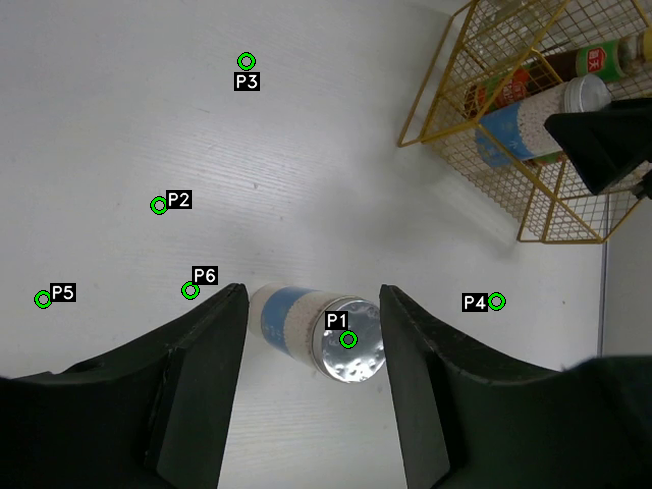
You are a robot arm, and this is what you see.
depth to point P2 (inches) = 14
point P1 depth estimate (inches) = 10
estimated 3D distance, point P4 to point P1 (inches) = 15
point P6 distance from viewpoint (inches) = 14
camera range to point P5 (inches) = 12
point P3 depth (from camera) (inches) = 15
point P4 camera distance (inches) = 22
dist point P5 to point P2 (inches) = 4
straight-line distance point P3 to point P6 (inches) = 9
